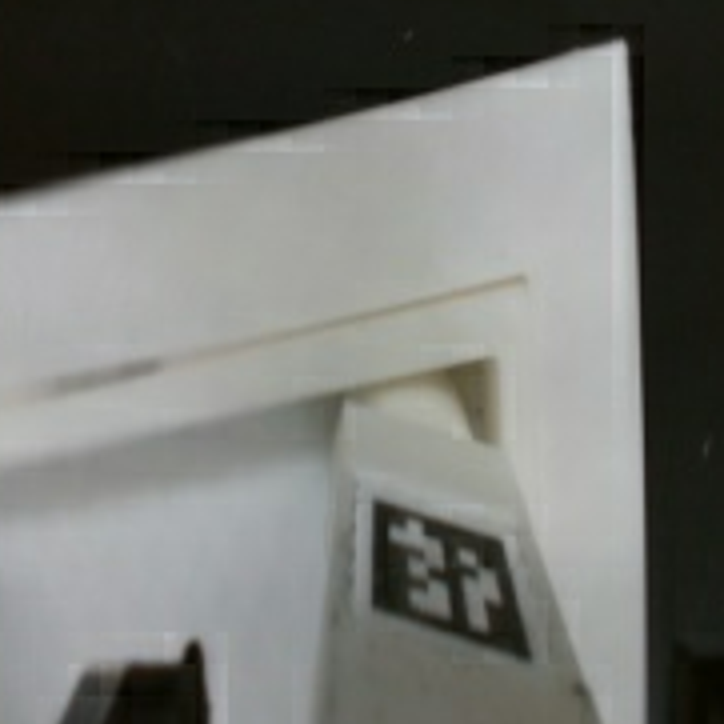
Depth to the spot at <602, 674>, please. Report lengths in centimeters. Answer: 12.7
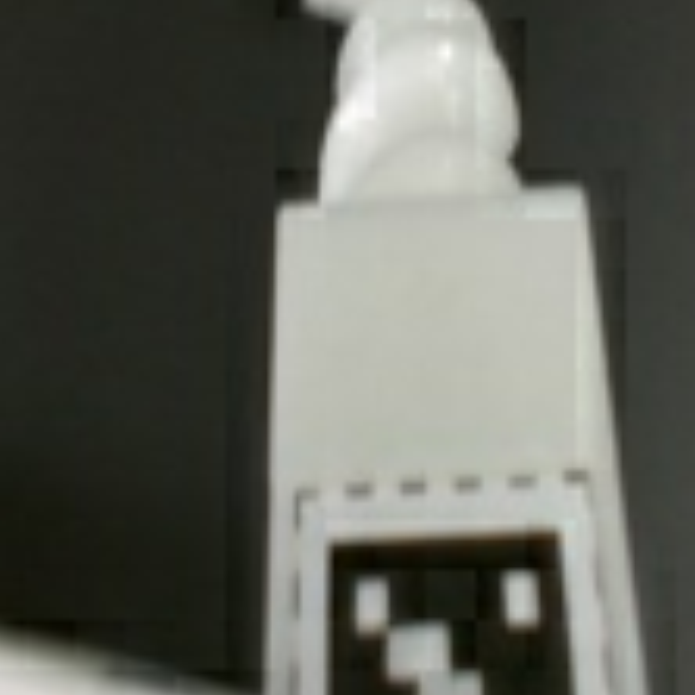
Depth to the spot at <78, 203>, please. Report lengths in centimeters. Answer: 24.9
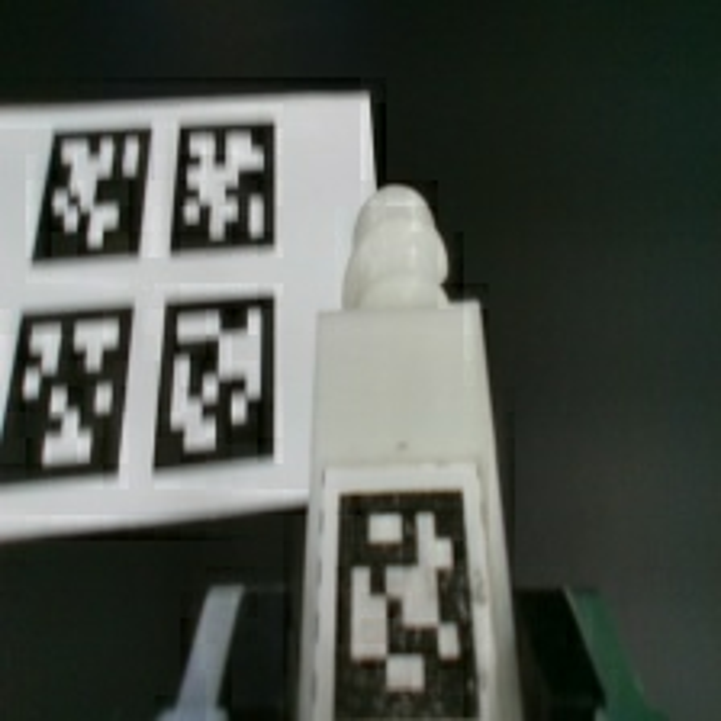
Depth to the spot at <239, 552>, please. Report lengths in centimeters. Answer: 19.6
